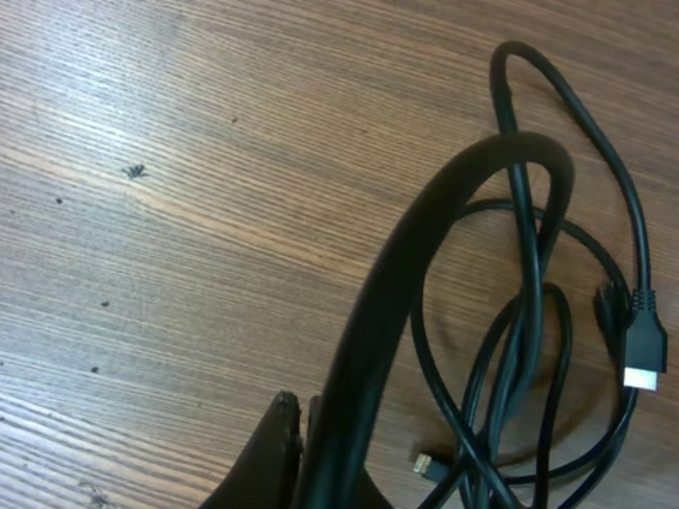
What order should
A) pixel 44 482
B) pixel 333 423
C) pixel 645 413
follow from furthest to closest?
pixel 645 413 > pixel 44 482 > pixel 333 423

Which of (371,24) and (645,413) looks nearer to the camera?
(371,24)

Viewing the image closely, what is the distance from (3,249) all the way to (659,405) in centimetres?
37.8

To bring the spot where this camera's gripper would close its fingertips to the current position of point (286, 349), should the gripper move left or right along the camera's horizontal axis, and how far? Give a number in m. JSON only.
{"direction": "left", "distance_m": 0.022}

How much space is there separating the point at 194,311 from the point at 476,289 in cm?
15.4

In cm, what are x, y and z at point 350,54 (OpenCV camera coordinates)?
(0.5, -10.2, 23.4)

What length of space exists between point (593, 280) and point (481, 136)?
103mm

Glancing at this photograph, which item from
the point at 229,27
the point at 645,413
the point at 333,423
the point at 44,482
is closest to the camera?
the point at 333,423

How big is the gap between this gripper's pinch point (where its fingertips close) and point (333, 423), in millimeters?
38

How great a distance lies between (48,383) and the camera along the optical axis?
0.785ft

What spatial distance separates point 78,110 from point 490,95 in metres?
0.21

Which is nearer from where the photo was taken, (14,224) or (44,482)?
(14,224)

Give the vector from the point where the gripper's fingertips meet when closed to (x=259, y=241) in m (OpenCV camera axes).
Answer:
(-0.035, -0.041, 0.147)

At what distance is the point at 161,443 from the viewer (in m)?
0.25

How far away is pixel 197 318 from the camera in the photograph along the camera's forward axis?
243mm

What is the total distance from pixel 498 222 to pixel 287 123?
0.12 meters

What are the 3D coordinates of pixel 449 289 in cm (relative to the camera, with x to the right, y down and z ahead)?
(5.9, 1.9, 25.6)

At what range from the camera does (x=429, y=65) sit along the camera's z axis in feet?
0.78

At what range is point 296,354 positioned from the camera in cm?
25.2

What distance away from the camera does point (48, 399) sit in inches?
9.47

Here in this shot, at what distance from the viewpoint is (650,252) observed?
0.27 m

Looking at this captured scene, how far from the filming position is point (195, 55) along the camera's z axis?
0.740ft

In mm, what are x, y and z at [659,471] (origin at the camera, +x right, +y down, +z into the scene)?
(191, 130, 285)

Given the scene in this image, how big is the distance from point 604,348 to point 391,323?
25.5 cm

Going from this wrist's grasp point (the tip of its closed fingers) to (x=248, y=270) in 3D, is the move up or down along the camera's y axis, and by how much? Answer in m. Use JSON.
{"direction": "up", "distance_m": 0.025}

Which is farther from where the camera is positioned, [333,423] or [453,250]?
[453,250]

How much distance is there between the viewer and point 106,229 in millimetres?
232
